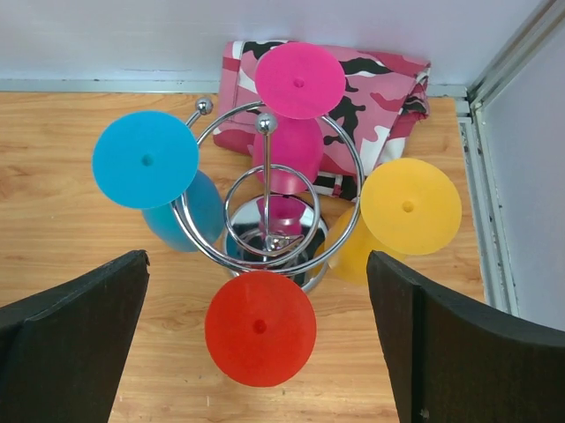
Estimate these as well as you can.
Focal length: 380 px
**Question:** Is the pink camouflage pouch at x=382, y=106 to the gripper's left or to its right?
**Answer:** Easy: right.

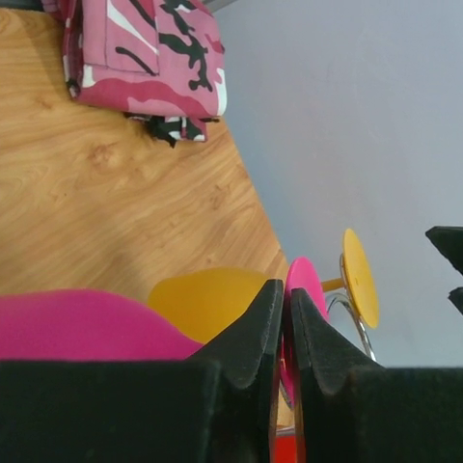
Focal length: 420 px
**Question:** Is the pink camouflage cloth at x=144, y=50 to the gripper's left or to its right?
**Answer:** Easy: left.

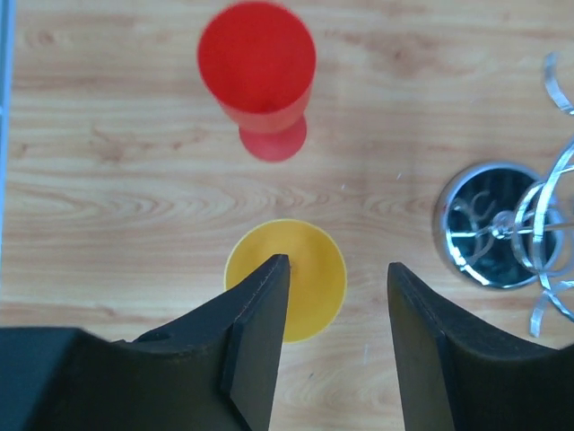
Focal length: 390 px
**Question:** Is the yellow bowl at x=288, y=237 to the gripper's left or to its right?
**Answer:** Easy: left.

